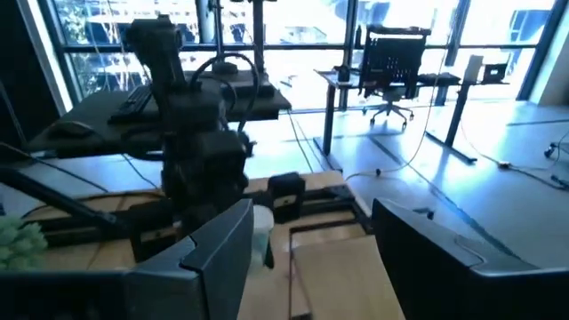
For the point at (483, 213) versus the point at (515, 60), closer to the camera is the point at (483, 213).
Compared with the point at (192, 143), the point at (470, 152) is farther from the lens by 8.6 ft.
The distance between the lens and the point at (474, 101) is 14.6 ft.
